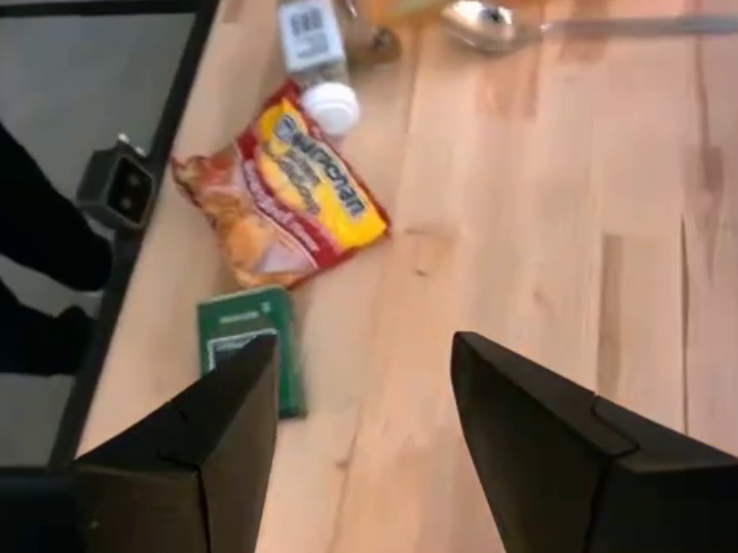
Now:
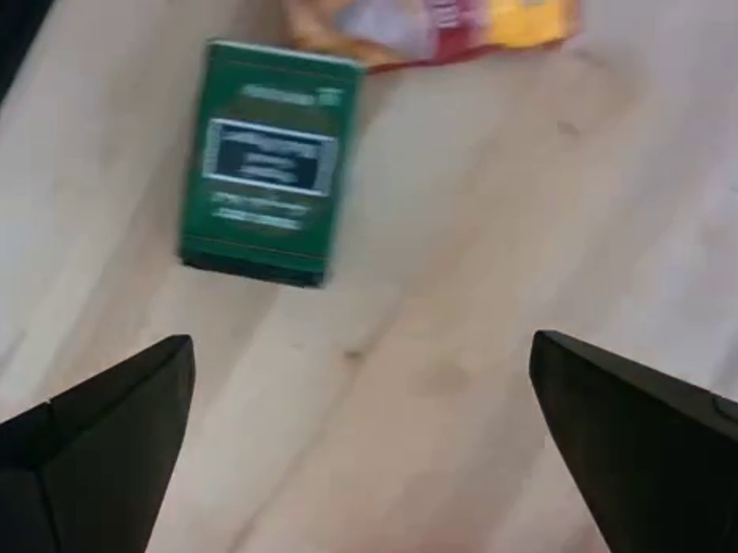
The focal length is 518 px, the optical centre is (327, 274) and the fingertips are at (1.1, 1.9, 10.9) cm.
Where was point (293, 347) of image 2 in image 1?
[300, 471]
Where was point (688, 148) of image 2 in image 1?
[498, 255]
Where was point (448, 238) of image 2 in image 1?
[375, 364]
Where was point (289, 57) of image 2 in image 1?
[240, 295]
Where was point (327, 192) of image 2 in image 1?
[281, 359]
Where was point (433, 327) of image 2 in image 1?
[387, 426]
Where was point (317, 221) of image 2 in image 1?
[280, 376]
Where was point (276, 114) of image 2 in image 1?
[241, 327]
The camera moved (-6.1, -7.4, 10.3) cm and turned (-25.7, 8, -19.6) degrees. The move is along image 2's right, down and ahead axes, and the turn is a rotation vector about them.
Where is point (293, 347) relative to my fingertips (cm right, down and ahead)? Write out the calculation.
In image 1: (300, 471)
Lens distortion: small
With the camera's turn undone = (300, 471) rotated by (25.7, -8, 19.6) degrees = (207, 204)
Shift in y = 204 - 347 = -143 px
Pixels from centre = 204 - 274 = -70 px
Depth = (focal length * move down - pixels from centre * move ahead) / shift = (518 * (-7.4) - (-70) * 10.3) / (-143) = (-3833.2 - (-721)) / (-143) = -3112.2 / (-143) = 21.8 cm
Right of the camera = (x - centre x) * depth / focal length = (293 - 327) * 21.8 / 518 = -1.4 cm
Down from the camera = (y - centre y) * depth / focal length = (347 - 274) * 21.8 / 518 = 3.1 cm
From the fingertips = (right, down, depth) - fingertips = (-1.4, 3.1, 21.8) - (1.1, 1.9, 10.9) = (-2.5, 1.2, 10.9) cm
Would the fingertips close on that exact spot? no
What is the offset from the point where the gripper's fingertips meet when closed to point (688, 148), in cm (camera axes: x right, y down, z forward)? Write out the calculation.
In image 1: (498, 255)
Lens distortion: small
With the camera's turn undone = (498, 255) rotated by (25.7, -8, 19.6) degrees = (471, 65)
Shift in x = 471 - 688 = -217 px
Pixels from centre = 471 - 327 = 144 px
Depth = (focal length * move right - pixels from centre * move ahead) / shift = (518 * (-6.1) - 144 * 10.3) / (-217) = (-3159.8 - 1483.2) / (-217) = -4643 / (-217) = 21.4 cm
Right of the camera: about 15.1 cm
Down from the camera: about -5.3 cm
From the fingertips = (right, down, depth) - fingertips = (15.1, -5.3, 21.4) - (1.1, 1.9, 10.9) = (14.0, -7.2, 10.5) cm
Would the fingertips close on that exact spot? no
